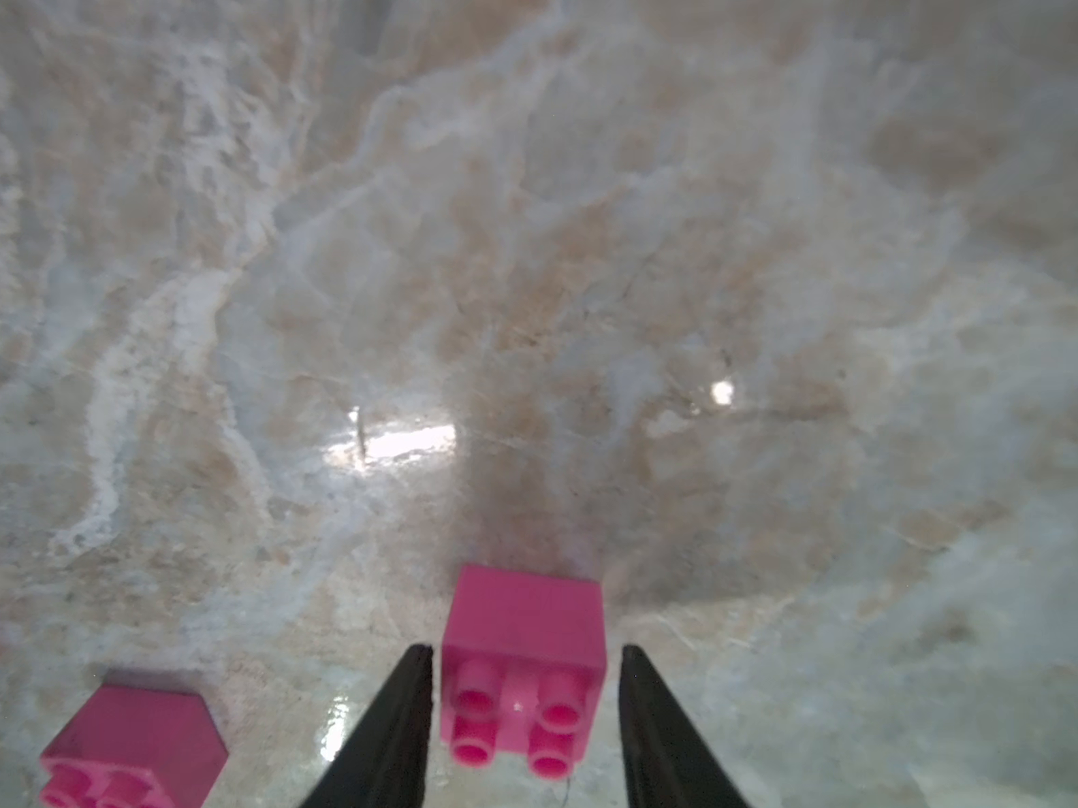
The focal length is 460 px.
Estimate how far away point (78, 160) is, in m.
0.073
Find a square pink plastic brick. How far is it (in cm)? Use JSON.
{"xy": [523, 636], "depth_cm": 8.8}
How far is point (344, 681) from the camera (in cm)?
12.6
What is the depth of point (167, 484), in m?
0.100
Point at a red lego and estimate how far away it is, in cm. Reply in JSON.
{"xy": [137, 755], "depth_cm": 12.0}
